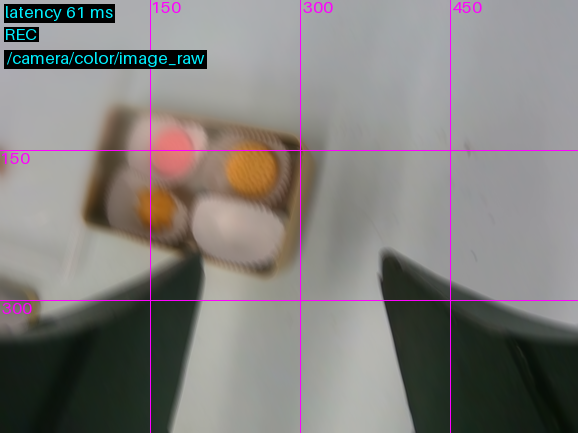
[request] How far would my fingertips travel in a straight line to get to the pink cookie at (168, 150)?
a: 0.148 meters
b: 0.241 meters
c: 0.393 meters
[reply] b: 0.241 meters
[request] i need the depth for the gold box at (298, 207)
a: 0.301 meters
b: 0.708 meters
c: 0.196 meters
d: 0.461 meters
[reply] a: 0.301 meters
